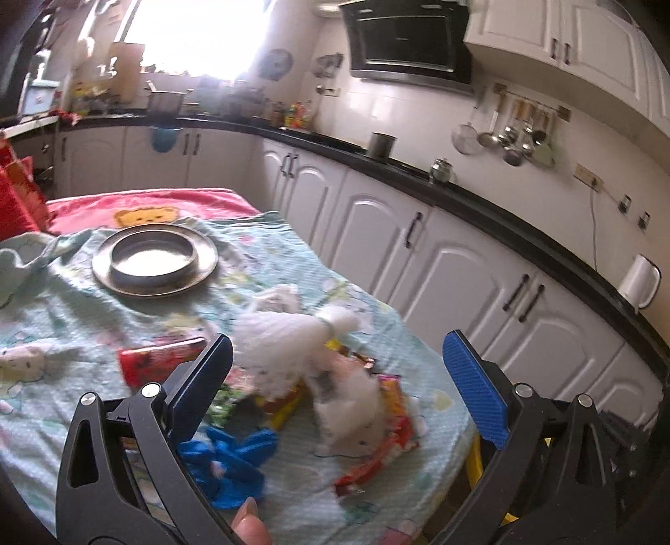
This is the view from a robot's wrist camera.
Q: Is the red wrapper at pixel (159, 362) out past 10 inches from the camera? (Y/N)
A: N
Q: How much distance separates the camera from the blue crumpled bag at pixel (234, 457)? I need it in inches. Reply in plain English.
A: I'd estimate 5.1 inches.
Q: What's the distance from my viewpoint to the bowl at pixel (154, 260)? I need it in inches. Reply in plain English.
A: Approximately 12.4 inches.
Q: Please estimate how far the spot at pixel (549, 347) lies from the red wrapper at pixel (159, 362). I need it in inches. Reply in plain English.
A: Roughly 34.6 inches.
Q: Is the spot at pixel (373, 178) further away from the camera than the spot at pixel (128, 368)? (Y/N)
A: Y
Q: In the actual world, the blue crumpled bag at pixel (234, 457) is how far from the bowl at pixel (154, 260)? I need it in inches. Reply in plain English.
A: I'd say 12.0 inches.
